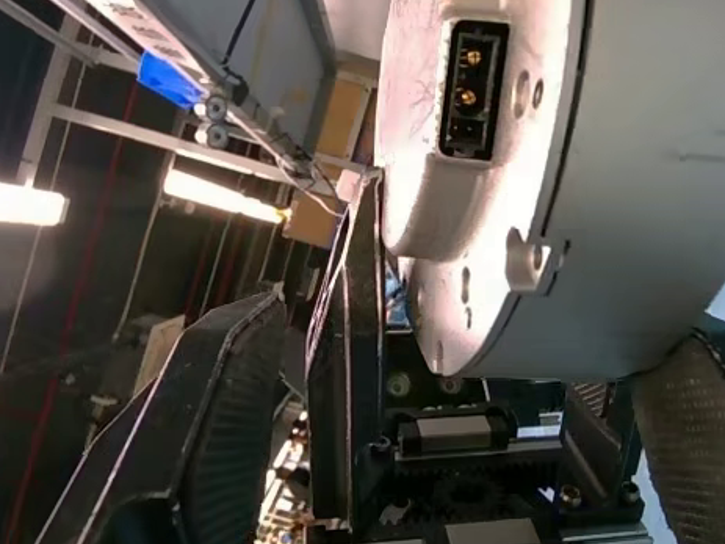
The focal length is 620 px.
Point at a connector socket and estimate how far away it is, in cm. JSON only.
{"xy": [478, 83], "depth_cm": 7.4}
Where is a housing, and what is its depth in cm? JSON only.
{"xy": [699, 113], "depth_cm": 6.2}
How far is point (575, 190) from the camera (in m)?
0.06
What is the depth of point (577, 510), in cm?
11.8
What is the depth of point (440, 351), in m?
0.09
